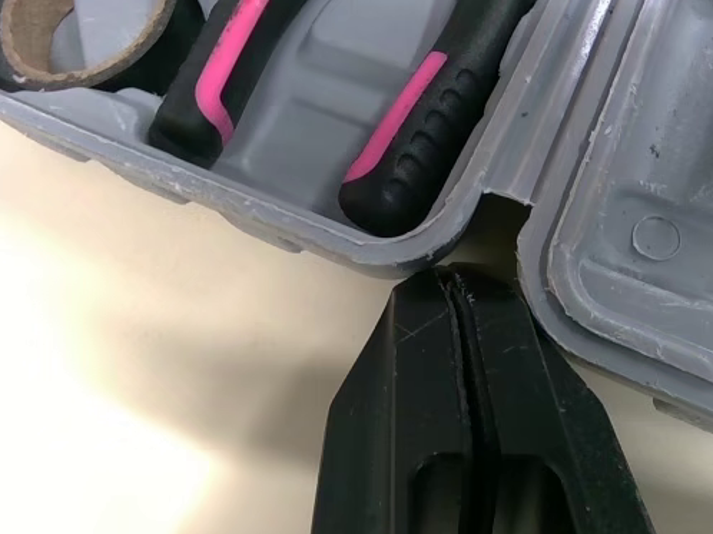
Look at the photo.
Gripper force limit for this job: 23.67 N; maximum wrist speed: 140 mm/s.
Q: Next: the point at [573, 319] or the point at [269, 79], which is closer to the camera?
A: The point at [573, 319] is closer.
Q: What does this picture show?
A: A black gripper is next to an open grey plastic case that holds a roll of tape and black handles with pink accents.
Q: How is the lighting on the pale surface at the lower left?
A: Very bright, with a washed-out glare
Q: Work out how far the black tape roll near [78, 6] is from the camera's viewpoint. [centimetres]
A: Somewhere near 13.1 centimeters.
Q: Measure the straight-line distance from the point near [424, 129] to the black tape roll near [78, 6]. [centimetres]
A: ~9.0 centimeters
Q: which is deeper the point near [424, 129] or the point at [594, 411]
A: It would be the point near [424, 129].
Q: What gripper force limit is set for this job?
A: 23.67 N
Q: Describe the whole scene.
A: An open grey plastic case lies on a pale surface, with a roll of black tape and two black-and-pink handles in its left part. The right part that can be seen looks empty. A black gripper with its jaws close together reaches in from the bottom, near the case's hinge.
